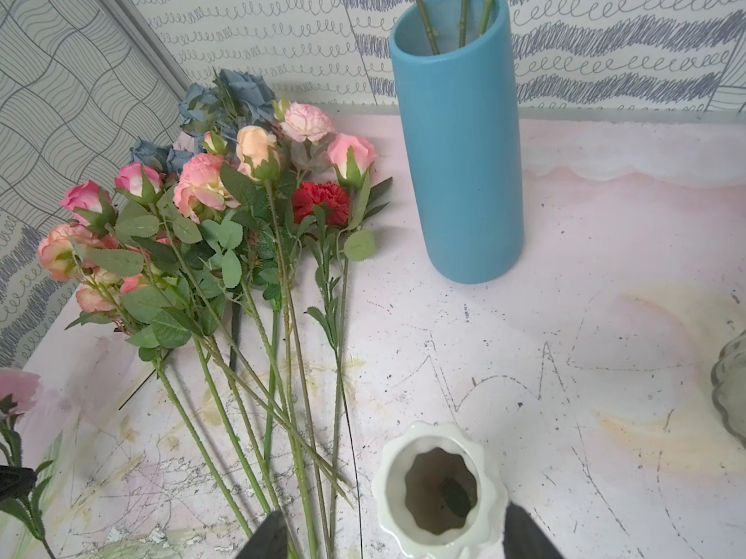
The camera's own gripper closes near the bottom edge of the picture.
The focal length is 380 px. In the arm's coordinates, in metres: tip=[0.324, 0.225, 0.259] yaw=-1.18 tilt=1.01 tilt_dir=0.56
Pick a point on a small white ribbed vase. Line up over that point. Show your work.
Small white ribbed vase: at (439, 548)
Where the gripper would land: (434, 536)
Offset right in the picture ≈ 0.002 m
Offset up in the picture ≈ -0.004 m
Picture right, in the arm's axes = (cos(yaw), sin(yaw)) = (cos(-1.18), sin(-1.18)) = (0.381, -0.925)
Picture up, in the arm's axes = (-sin(yaw), cos(yaw)) = (0.925, 0.381)
Move = offset right × picture right + offset up × picture up = 0.002 × (0.381, -0.925) + (-0.004) × (0.925, 0.381) = (-0.003, -0.003) m
Target = tip + move = (0.324, 0.225) + (-0.003, -0.003) = (0.321, 0.222) m
Distance to move = √((-0.003)² + (-0.003)²) = 0.004 m
Lined up already (within 0.02 m)? 0.004 < 0.02, so yes
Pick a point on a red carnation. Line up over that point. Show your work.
Red carnation: at (321, 199)
Where the gripper would land: (434, 536)
Offset right in the picture ≈ -0.129 m
Offset up in the picture ≈ 0.311 m
Picture right, in the arm's axes = (cos(yaw), sin(yaw)) = (cos(-1.18), sin(-1.18)) = (0.381, -0.925)
Picture up, in the arm's axes = (-sin(yaw), cos(yaw)) = (0.925, 0.381)
Move = offset right × picture right + offset up × picture up = -0.129 × (0.381, -0.925) + 0.311 × (0.925, 0.381) = (0.239, 0.238) m
Target = tip + move = (0.324, 0.225) + (0.239, 0.238) = (0.563, 0.463) m
Distance to move = √(0.239² + 0.238²) = 0.337 m
Lined up already (within 0.02 m)? 0.337 ≥ 0.02, so no
